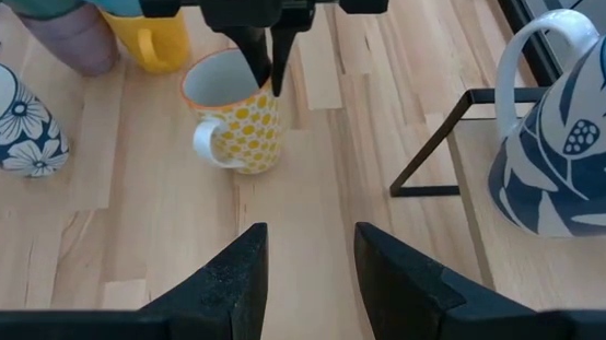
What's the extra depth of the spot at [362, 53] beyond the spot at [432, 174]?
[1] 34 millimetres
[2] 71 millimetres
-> [2] 71 millimetres
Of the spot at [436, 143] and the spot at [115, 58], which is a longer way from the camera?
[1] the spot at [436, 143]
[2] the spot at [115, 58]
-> [2] the spot at [115, 58]
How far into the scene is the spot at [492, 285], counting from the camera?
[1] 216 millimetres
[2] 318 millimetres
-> [1] 216 millimetres
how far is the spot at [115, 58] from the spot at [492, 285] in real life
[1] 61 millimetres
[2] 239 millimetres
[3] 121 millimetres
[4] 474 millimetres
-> [4] 474 millimetres
